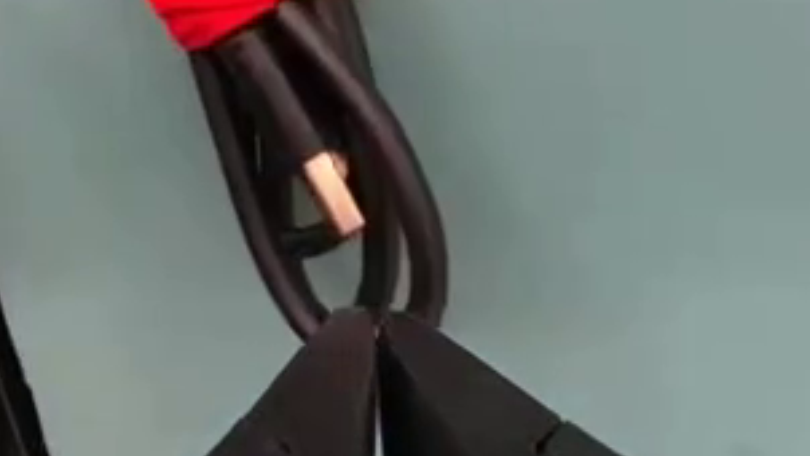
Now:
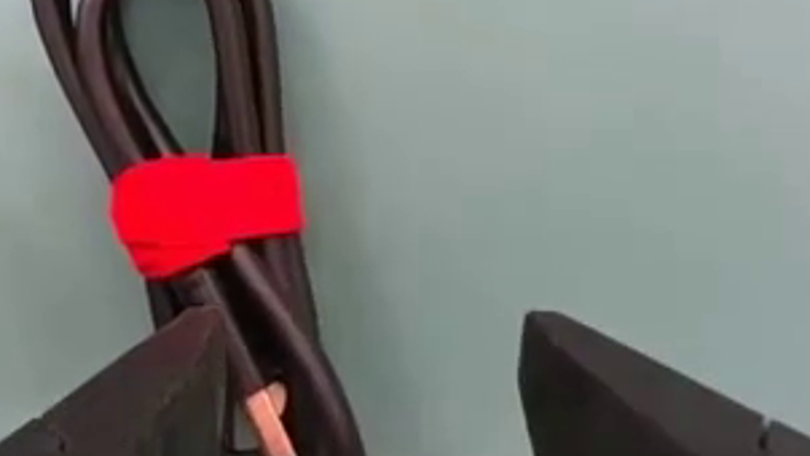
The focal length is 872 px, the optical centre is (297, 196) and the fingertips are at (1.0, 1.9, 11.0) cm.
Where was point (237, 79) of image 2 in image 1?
out of view
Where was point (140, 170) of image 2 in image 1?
out of view
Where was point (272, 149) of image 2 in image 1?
out of view
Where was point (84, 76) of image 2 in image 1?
out of view
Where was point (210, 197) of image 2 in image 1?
out of view
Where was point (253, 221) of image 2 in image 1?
out of view
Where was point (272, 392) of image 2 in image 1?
[333, 157]
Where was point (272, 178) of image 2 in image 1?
out of view
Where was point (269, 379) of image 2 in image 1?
[330, 146]
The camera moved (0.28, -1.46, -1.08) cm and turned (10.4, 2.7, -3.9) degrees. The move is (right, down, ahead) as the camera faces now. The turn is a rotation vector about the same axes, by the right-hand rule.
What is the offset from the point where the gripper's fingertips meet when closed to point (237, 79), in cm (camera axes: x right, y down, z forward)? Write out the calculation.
Same point in image 1: out of view, so can't triangulate
Depth ≈ 15.4 cm
Right of the camera = (x − centre x) × depth ÷ focal length = (237 − 297) × 15.4 ÷ 872 = -1.1 cm
Down from the camera = (y − centre y) × depth ÷ focal length = (79 − 196) × 15.4 ÷ 872 = -2.1 cm
Offset = (right, down, depth) − fingertips = (-1.1, -2.1, 15.4) − (1.0, 1.9, 11.0) = (-2.1, -4.0, 4.4) cm
Between the fingers? no
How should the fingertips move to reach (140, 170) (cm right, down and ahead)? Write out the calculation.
Same point in image 1: out of view, so can't triangulate
Depth ≈ 15.3 cm
Right of the camera = (x − centre x) × depth ÷ focal length = (140 − 297) × 15.3 ÷ 872 = -2.8 cm
Down from the camera = (y − centre y) × depth ÷ focal length = (170 − 196) × 15.3 ÷ 872 = -0.5 cm
Offset = (right, down, depth) − fingertips = (-2.8, -0.5, 15.3) − (1.0, 1.9, 11.0) = (-3.8, -2.4, 4.3) cm
Between the fingers? no
